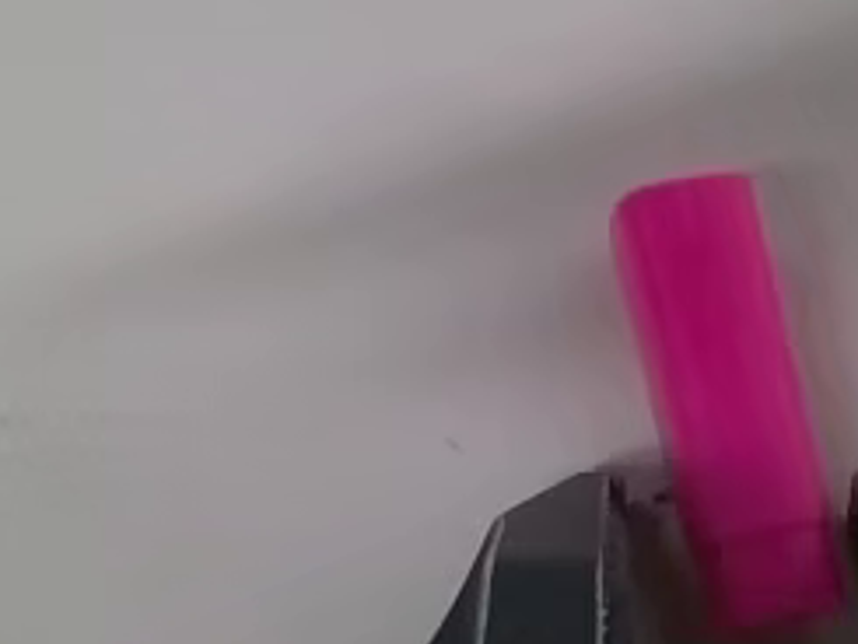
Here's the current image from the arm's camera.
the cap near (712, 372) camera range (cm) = 9
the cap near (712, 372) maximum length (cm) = 3
